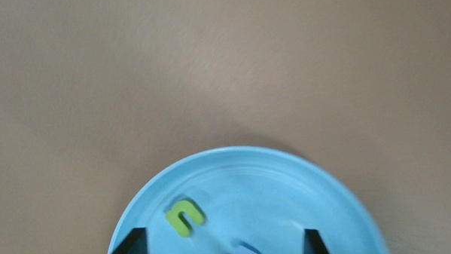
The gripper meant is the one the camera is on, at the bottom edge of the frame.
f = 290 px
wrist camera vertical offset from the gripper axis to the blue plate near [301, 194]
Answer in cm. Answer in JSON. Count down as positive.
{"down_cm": -1.8}
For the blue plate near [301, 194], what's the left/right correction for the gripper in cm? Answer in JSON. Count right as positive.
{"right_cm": 5.2}
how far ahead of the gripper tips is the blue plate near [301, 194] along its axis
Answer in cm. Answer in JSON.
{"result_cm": 4.5}
